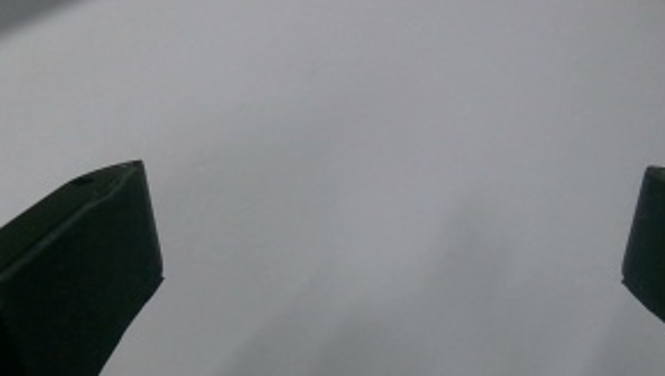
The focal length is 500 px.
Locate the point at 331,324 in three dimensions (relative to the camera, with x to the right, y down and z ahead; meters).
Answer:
(0.000, 0.037, 0.135)

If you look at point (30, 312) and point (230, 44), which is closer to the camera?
point (30, 312)

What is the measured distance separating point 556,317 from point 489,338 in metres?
0.021

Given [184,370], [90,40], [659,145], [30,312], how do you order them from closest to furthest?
[30,312] → [184,370] → [659,145] → [90,40]

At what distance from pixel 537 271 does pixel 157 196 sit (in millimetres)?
118

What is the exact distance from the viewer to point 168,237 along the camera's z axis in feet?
0.488

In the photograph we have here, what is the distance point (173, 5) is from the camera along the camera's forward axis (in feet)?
0.689

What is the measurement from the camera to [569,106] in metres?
0.185

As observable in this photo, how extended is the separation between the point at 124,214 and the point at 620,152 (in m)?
0.165

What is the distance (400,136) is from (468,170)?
0.087ft

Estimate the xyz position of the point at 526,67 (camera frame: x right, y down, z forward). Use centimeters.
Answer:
(7.8, -4.8, 19.7)

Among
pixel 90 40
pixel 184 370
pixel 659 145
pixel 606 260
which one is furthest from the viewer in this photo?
pixel 90 40

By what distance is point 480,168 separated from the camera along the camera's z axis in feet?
0.548

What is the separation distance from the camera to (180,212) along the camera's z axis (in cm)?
15.4

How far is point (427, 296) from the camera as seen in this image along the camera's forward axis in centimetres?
14.0

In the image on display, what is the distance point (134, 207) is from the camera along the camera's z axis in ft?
0.287

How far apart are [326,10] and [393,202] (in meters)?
0.099

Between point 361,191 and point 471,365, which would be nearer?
point 471,365

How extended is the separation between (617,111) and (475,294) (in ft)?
0.331

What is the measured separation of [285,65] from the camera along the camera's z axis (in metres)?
0.192

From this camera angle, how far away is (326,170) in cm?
16.4

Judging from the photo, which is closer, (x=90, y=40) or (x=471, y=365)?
(x=471, y=365)

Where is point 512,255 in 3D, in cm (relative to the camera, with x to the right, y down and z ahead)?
(5.5, 2.1, 14.9)
